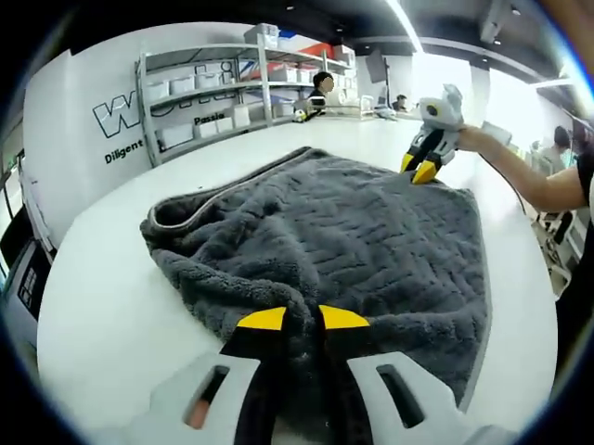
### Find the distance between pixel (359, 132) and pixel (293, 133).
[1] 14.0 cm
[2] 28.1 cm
2

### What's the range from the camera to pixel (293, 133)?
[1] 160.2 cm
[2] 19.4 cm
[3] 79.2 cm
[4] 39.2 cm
3

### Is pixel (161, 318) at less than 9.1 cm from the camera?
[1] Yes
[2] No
2

